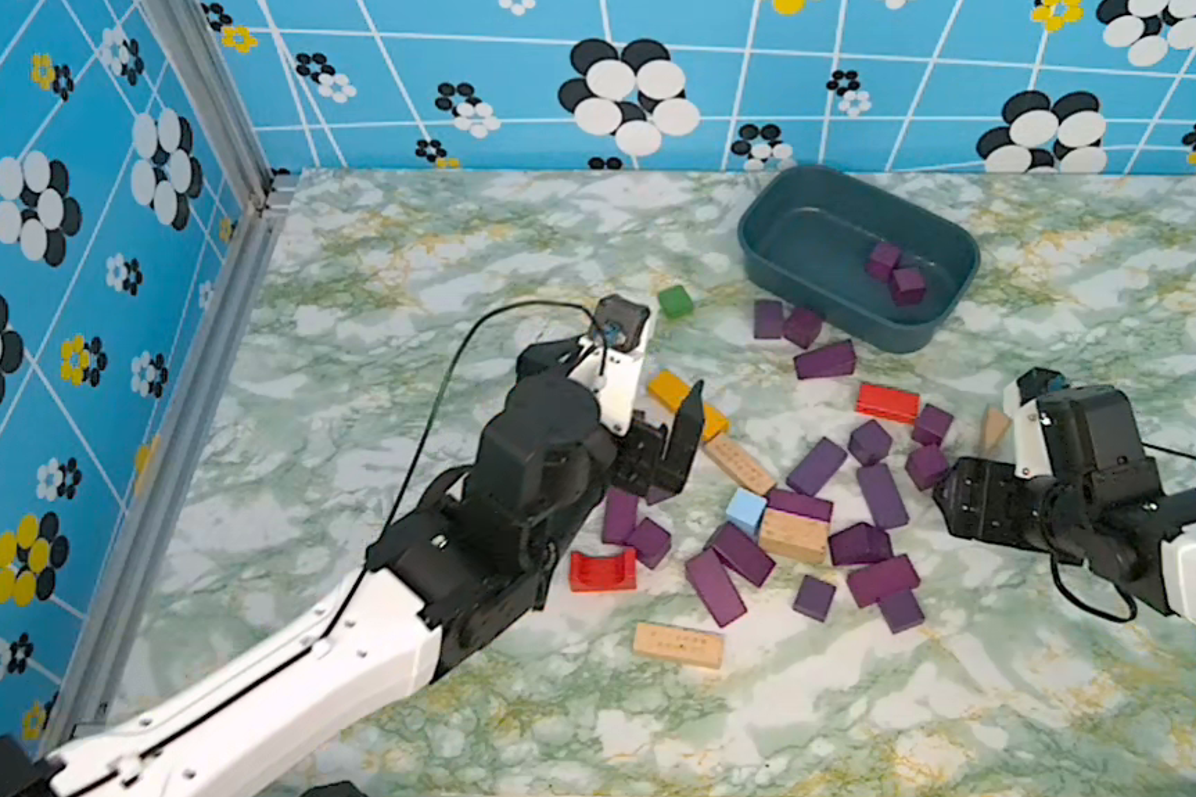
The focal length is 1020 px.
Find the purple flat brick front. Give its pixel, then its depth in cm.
(868, 582), 91.7 cm
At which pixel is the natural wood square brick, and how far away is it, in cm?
(783, 535), 91.8 cm
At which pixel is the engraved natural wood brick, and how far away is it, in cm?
(740, 465), 97.6 cm
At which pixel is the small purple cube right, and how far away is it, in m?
(900, 610), 0.894 m
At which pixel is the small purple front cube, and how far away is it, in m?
(812, 600), 0.899 m
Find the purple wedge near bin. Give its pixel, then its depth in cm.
(837, 358), 107.1 cm
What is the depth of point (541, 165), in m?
1.26
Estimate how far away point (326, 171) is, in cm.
124.6
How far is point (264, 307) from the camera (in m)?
1.12
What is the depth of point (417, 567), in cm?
57.2
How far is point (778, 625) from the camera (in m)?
0.90
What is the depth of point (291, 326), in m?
1.10
